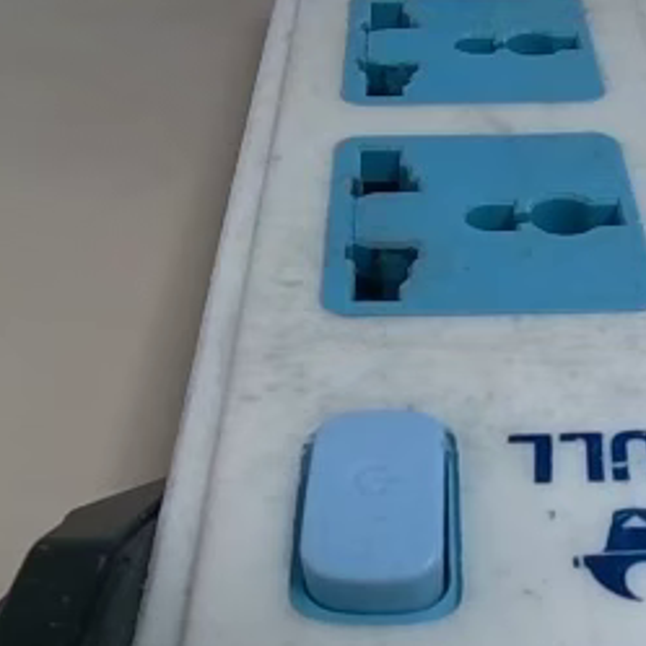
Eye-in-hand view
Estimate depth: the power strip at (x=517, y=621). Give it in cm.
Around 7.4 cm
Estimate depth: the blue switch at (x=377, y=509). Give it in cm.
Around 7.7 cm
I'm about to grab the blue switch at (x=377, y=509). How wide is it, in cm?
Around 1.1 cm
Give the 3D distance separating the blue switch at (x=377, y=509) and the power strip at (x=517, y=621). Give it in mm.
Around 13 mm
